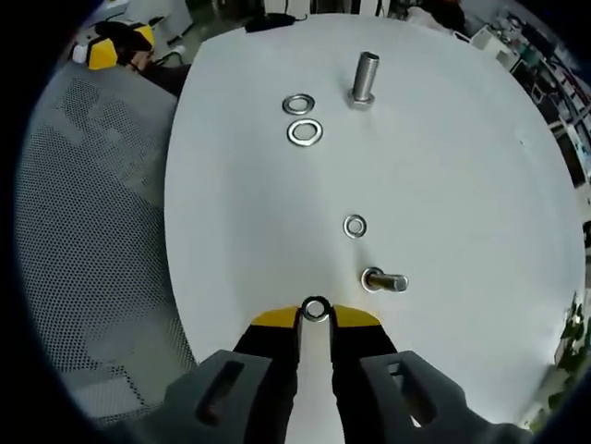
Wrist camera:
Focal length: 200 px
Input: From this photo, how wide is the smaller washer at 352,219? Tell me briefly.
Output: That'd be about 21 mm.
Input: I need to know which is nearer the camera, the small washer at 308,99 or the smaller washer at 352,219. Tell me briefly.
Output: The smaller washer, I think.
